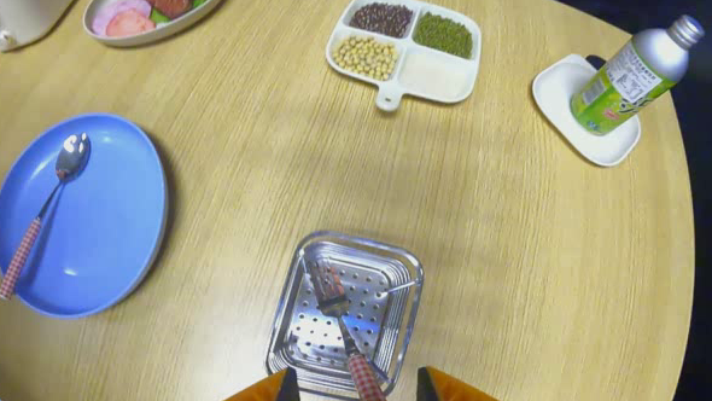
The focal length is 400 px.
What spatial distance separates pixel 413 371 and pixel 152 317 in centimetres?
21.8

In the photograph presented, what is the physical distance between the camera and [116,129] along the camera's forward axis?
320 mm

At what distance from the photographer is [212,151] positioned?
33.9cm

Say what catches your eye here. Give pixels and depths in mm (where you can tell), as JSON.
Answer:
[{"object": "round wooden table", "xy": [541, 273], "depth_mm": 318}, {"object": "bottle", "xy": [634, 80], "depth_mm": 270}, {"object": "fork", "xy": [368, 391]}, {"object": "white coaster", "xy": [570, 110], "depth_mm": 375}, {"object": "metal perforated cutlery holder", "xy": [401, 285]}, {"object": "spoon", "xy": [45, 214], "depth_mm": 292}]

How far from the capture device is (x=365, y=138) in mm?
353

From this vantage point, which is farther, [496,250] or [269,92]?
[269,92]

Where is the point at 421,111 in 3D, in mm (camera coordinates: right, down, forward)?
(63, -98, 367)

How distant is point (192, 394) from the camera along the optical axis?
0.262 metres

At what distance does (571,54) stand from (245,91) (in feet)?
1.247

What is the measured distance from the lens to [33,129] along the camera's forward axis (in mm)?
329

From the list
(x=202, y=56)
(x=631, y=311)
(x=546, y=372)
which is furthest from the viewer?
(x=202, y=56)

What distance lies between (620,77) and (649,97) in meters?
0.035

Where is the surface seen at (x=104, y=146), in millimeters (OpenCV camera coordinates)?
(-242, -62, 323)

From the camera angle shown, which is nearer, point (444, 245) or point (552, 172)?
point (444, 245)

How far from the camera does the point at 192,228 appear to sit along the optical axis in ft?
1.024

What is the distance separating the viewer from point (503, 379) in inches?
11.17

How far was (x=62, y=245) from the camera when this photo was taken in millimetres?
287

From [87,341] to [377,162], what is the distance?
318mm
